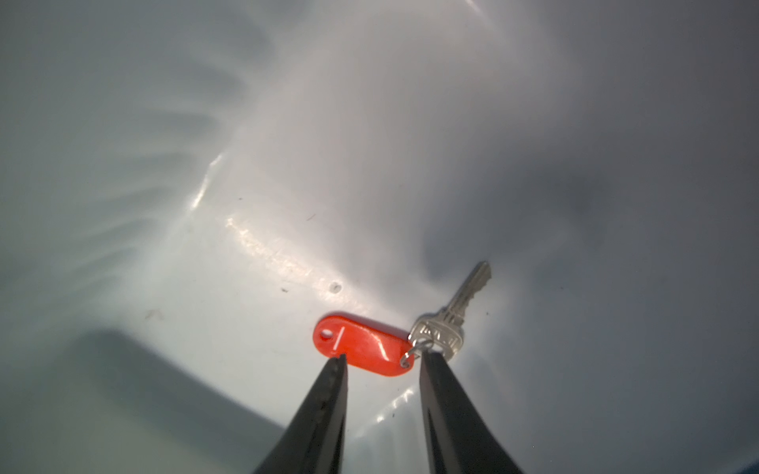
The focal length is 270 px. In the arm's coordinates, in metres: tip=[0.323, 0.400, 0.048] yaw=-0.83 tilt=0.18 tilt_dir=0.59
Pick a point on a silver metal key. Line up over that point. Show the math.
Silver metal key: at (446, 330)
Going straight down, the gripper lands at: (388, 326)
Error right in the image ~ 0.026 m
Error up in the image ~ -0.001 m
Image right, in the arm's axes = (cos(yaw), sin(yaw)) = (cos(-0.83), sin(-0.83)) = (0.675, -0.738)
Image up, in the arm's axes = (-sin(yaw), cos(yaw)) = (0.738, 0.675)
Move = error right * image right + error up * image up = 0.026 * (0.675, -0.738) + (-0.001) * (0.738, 0.675) = (0.017, -0.020) m
Target = tip + move = (0.323, 0.400) + (0.017, -0.020) = (0.340, 0.380) m
Distance to move = sqrt(0.017**2 + (-0.020)**2) = 0.026 m
Already lined up (within 0.02 m)? 0.026 >= 0.02, so no
